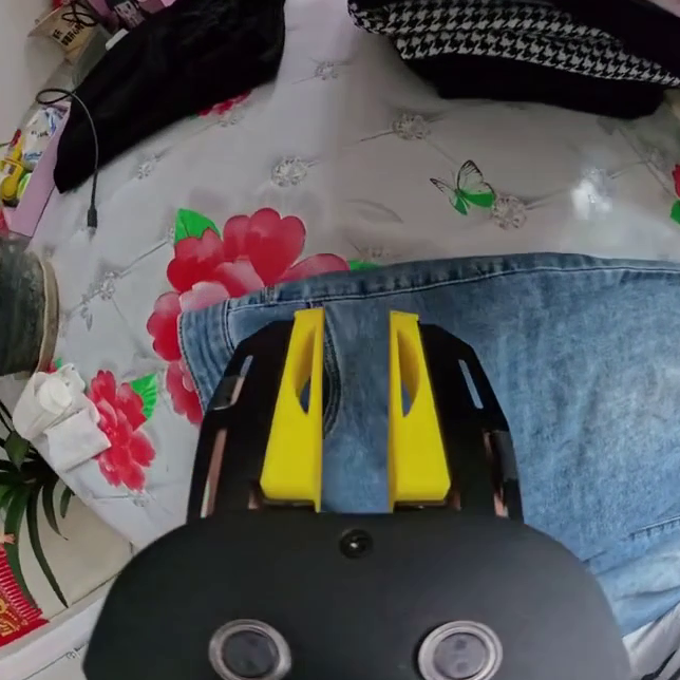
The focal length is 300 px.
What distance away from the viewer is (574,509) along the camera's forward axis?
0.17 metres

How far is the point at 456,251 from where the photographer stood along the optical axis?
0.656ft

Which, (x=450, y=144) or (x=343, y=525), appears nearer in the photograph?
(x=343, y=525)

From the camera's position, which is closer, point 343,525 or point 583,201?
point 343,525

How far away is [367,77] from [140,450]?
1.399ft

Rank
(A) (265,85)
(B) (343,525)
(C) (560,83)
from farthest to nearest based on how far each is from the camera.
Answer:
(A) (265,85), (C) (560,83), (B) (343,525)

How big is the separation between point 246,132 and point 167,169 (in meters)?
0.10

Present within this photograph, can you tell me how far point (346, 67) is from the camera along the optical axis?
21.7cm

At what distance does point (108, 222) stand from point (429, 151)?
0.35m

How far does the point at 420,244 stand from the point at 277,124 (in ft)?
0.59

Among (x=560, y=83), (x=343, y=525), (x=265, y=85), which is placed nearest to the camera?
(x=343, y=525)

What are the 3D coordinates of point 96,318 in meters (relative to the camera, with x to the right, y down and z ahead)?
(-0.269, -0.017, 0.265)

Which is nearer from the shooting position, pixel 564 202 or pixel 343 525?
pixel 343 525

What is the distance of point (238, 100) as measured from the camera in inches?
9.31

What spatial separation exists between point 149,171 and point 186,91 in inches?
3.84

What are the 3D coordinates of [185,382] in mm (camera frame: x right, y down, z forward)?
(-135, 39, 240)

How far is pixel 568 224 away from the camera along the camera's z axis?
0.18 metres

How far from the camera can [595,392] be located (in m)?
0.18

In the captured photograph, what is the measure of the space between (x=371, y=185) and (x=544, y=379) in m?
0.20

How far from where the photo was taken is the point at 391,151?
0.21 meters

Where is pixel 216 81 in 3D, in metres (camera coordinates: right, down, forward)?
(-0.137, -0.264, 0.221)

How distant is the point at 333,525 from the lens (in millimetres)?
53

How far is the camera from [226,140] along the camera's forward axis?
23.7cm
